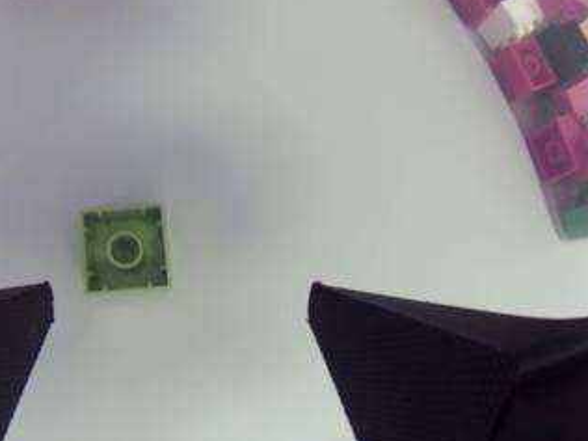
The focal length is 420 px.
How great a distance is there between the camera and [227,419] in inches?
6.31

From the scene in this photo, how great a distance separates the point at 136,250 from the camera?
0.490 ft

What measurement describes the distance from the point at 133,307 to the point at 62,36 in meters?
0.137

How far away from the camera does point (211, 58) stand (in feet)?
0.624

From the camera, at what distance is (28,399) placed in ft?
0.450

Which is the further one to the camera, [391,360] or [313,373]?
[313,373]

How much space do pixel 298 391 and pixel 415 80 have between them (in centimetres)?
17.1

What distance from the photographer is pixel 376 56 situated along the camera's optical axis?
8.64 inches

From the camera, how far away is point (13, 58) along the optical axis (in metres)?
0.161

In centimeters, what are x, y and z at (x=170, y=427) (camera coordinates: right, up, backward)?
(-4.5, -8.5, -15.3)

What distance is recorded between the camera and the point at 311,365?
0.175 metres

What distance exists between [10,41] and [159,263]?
0.454ft

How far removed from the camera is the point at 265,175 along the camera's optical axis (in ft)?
0.609

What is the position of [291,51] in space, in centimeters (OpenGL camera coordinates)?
(0.1, 8.5, -20.4)

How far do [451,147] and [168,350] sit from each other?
0.574ft

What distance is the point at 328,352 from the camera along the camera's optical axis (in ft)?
0.330

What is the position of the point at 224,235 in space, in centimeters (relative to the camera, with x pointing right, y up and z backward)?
(-2.9, -0.6, -17.5)

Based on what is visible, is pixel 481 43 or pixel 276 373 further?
pixel 481 43

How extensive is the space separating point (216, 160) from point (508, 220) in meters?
0.168

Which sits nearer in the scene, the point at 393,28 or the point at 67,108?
the point at 67,108

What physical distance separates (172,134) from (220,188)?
0.106ft

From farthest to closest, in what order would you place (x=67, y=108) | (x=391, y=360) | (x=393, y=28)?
(x=393, y=28) > (x=67, y=108) > (x=391, y=360)

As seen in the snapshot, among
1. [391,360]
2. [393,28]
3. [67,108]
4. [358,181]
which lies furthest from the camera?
[393,28]
